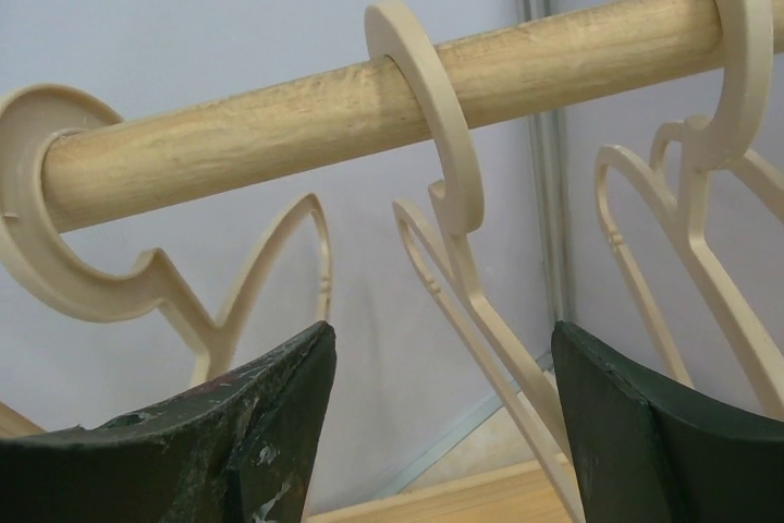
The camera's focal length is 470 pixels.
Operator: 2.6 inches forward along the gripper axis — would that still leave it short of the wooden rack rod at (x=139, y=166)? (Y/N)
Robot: N
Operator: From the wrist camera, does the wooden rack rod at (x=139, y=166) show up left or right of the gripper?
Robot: Looks like left.
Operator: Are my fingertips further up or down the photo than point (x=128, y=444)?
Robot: In the photo, the fingertips appear further up.
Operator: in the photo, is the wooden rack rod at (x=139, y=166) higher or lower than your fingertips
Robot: The wooden rack rod at (x=139, y=166) is higher in the photo.
